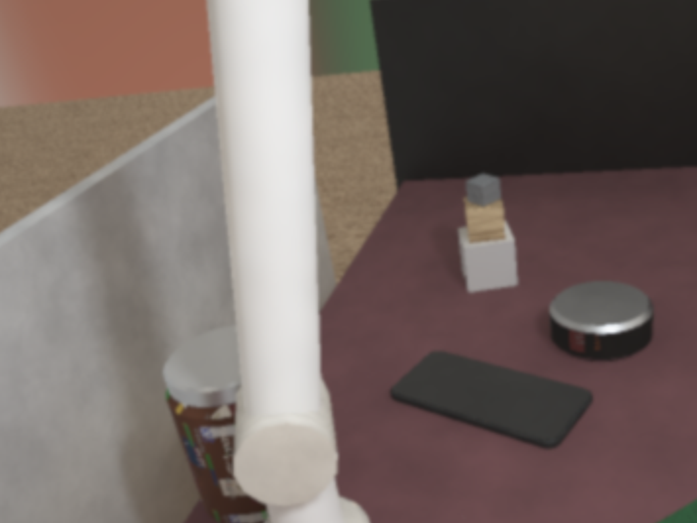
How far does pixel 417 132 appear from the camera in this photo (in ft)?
3.49

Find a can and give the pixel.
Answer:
[601, 321]

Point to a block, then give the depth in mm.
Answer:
(487, 262), 764 mm

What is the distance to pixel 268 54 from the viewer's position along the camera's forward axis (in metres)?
0.33

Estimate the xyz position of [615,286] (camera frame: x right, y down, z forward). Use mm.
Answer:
(234, 21, 670)

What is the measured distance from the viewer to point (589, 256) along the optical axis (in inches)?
31.62

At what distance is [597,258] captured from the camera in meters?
0.80

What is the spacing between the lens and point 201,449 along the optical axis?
0.50 m

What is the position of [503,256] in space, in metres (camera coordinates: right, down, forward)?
(0.153, -0.005, 0.761)

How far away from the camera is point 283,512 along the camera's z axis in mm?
432

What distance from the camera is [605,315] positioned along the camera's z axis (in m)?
0.63

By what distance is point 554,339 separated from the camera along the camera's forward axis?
2.152 ft

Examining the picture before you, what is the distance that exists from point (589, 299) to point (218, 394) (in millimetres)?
343
